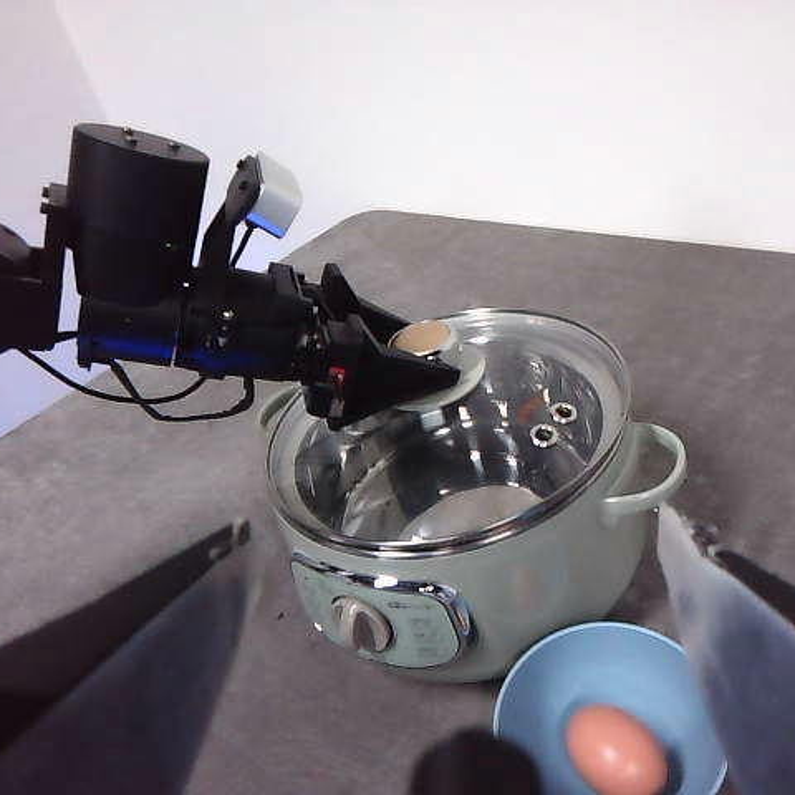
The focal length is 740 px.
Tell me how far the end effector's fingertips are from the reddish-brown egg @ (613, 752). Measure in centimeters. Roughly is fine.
31

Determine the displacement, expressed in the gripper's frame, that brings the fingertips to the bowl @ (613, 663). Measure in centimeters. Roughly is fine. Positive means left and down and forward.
[-9, 23, 23]

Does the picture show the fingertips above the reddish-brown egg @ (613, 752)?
yes

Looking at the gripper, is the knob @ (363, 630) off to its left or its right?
left

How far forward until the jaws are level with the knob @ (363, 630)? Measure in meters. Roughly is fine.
0.23

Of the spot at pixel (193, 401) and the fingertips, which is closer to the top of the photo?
the spot at pixel (193, 401)

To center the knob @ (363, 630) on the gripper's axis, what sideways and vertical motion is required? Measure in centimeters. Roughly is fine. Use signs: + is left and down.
[6, 20]

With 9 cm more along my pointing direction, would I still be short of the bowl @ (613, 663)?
yes

